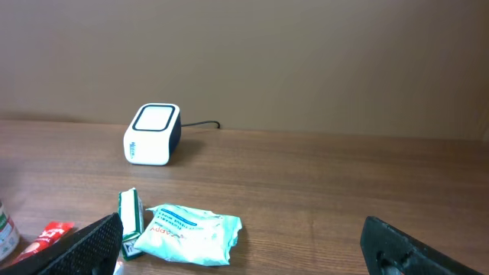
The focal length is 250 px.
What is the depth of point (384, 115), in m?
0.59
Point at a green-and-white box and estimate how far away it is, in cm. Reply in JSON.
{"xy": [130, 201], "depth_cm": 33.3}
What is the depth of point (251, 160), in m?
0.50
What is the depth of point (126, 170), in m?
0.47
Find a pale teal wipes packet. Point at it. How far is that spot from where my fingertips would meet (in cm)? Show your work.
Where the fingertips would meet: at (241, 227), depth ~ 9.5 cm
Pale teal wipes packet: at (189, 235), depth ~ 28.7 cm
Ahead = object depth - fingertip depth = 28.7 - 9.5 = 19.2 cm
Right of the fingertips ~ -6.2 cm
Down from the fingertips ~ 8.0 cm
Distance = sqrt(ahead**2 + right**2 + down**2) = sqrt(19.2**2 + (-6.2)**2 + 8.0**2) = 21.7 cm
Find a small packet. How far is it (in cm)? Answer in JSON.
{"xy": [56, 229], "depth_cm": 31.8}
